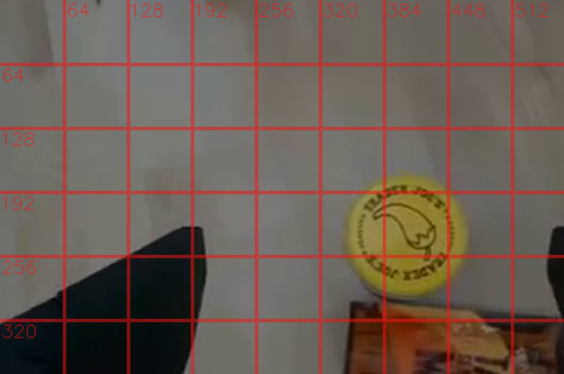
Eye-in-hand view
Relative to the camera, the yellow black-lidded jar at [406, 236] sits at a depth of 220mm.
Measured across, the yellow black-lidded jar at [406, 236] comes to 47mm.
